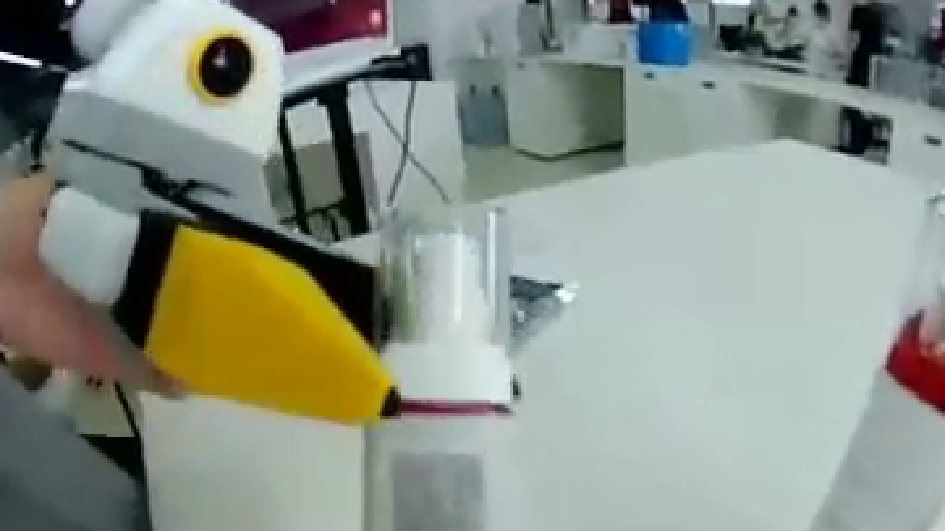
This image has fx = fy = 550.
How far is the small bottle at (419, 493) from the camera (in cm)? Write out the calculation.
Real span ≈ 2.7 cm
Edge pixels: (366, 493), (507, 495)
Span in the image = √((507 - 366)² + (495 - 493)²) = 141 px
Depth = focal length · real span / span in the image = 550 · 2.7 / 141 = 10.5 cm
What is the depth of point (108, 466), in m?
0.273
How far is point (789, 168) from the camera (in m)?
0.708
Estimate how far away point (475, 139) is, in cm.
434.9
